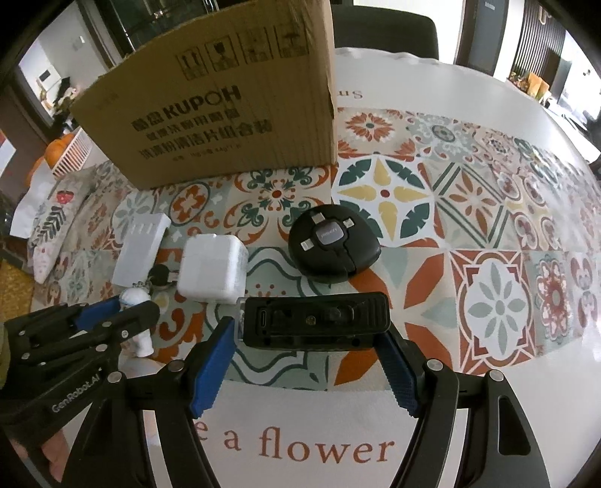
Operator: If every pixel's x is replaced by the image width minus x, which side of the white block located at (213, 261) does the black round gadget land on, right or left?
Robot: left
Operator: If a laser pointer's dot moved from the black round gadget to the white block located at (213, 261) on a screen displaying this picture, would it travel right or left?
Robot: left
